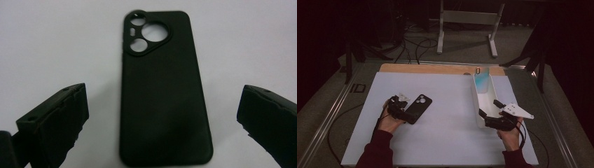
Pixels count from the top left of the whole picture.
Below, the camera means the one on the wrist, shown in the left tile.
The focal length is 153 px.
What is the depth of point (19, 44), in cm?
17.2
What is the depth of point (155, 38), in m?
0.172
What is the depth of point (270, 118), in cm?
7.0
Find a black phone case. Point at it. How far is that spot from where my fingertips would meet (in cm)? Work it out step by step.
Where the fingertips would meet: at (161, 94), depth ~ 11.4 cm
Black phone case: at (164, 87), depth ~ 14.1 cm
Forward = object depth - fingertip depth = 14.1 - 11.4 = 2.7 cm
Right of the fingertips ~ 0.6 cm
Down from the fingertips ~ -0.5 cm
Straight-line distance = sqrt(forward**2 + right**2 + down**2) = sqrt(2.7**2 + 0.6**2 + (-0.5)**2) = 2.8 cm
